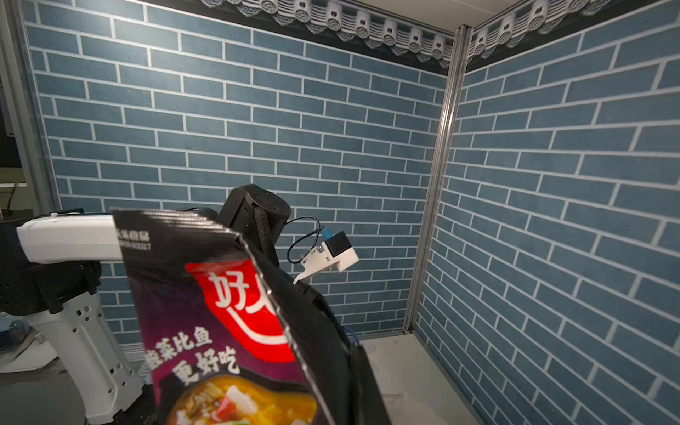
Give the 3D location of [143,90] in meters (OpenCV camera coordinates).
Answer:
(-0.453, -0.276, 0.540)

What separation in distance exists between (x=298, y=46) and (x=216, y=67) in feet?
0.669

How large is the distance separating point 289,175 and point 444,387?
72.9 centimetres

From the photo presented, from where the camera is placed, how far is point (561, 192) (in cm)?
46.8

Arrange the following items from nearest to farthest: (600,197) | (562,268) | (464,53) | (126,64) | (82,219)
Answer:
(82,219) < (600,197) < (562,268) < (126,64) < (464,53)

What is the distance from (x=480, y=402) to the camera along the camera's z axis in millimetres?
629

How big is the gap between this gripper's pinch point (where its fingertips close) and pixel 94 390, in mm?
512

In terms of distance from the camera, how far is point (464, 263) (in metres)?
0.700

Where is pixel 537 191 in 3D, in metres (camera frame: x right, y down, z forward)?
(0.415, -0.058, 0.509)

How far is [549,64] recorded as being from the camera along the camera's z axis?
0.495 m

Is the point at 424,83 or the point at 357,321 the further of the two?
the point at 357,321

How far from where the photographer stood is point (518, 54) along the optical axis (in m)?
0.556

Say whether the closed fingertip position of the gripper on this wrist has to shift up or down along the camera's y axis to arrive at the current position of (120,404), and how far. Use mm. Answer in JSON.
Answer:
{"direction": "down", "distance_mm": 227}

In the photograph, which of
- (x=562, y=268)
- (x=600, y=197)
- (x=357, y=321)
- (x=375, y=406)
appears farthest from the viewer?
(x=357, y=321)

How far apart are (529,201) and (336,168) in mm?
481

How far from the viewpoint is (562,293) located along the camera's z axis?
462mm

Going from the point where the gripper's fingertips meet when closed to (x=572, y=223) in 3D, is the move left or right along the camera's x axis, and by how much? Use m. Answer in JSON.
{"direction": "right", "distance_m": 0.430}

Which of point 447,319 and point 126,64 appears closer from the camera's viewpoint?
point 126,64

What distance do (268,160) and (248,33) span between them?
27.6 cm

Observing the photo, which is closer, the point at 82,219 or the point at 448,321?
the point at 82,219

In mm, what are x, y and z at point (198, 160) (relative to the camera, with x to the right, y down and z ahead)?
(-368, -143, 607)

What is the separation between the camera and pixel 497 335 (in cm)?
59.2

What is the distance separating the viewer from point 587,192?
42.9 cm

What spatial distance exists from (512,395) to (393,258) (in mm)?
448

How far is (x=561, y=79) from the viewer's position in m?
0.472

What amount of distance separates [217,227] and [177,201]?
2.196 ft

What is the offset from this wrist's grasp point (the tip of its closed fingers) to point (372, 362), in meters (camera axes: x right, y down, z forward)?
(0.092, 0.366, 0.657)
